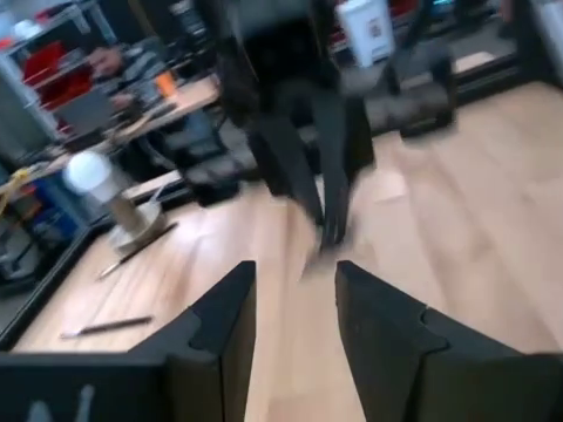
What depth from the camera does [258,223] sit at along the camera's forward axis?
0.483 m

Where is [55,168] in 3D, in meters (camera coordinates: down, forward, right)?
(-0.235, 2.013, -1.240)

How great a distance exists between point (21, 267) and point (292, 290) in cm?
297.4

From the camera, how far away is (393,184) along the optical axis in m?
0.432

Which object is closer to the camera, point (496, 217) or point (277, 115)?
point (277, 115)

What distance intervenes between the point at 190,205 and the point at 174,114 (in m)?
1.299

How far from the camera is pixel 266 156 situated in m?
0.229

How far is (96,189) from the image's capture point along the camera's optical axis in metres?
0.536

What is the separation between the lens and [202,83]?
214.4cm

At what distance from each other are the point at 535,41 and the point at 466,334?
0.530m

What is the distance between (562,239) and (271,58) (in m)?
0.248

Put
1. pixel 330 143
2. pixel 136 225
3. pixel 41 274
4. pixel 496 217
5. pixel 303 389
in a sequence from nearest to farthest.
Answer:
pixel 330 143 → pixel 303 389 → pixel 496 217 → pixel 136 225 → pixel 41 274

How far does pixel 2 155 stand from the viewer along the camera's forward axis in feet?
7.269

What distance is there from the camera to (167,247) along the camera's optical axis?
20.85 inches

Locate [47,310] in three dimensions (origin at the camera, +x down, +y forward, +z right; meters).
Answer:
(0.142, 0.524, -0.336)

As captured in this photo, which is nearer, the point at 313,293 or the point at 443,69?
the point at 443,69

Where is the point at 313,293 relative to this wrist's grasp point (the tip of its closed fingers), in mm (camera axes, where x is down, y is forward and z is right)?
(54, 233, 24)

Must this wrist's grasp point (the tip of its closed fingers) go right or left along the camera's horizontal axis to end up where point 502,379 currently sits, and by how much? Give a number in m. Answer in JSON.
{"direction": "right", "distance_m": 0.021}

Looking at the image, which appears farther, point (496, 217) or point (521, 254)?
point (496, 217)

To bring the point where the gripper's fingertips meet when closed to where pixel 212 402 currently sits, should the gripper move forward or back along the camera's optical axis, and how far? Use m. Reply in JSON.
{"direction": "back", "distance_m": 0.056}

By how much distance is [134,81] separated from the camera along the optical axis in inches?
86.81

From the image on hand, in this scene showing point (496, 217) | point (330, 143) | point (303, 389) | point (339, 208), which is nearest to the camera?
point (339, 208)

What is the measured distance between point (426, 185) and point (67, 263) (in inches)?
21.82

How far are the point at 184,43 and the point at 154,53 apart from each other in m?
0.270

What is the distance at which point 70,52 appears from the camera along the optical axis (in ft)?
12.690

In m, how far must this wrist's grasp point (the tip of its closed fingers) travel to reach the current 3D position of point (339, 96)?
0.144

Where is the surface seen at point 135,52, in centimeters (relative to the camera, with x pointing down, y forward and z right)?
(-93.3, 218.6, -85.9)
